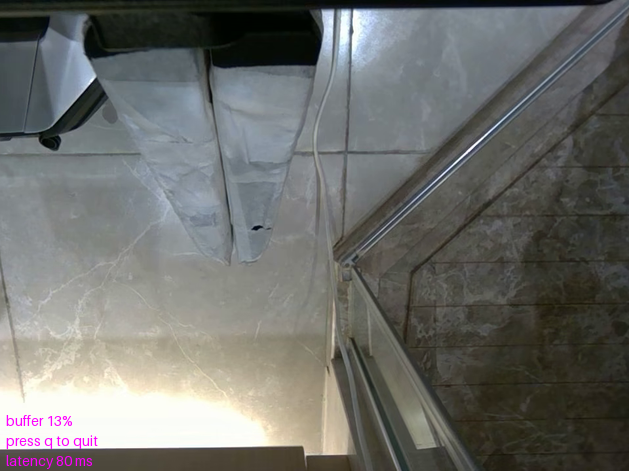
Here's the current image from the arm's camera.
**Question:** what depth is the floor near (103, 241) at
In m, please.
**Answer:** 0.676

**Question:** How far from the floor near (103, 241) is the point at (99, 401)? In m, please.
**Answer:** 0.309

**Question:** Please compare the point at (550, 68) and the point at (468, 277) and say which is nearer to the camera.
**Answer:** point at (550, 68)

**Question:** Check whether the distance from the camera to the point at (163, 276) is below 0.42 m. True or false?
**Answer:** false

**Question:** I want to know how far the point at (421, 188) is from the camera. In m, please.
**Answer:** 0.657

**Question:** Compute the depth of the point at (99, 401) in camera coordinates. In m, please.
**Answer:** 0.753

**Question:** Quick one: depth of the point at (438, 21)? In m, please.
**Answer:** 0.631

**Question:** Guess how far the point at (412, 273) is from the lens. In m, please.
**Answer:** 0.724

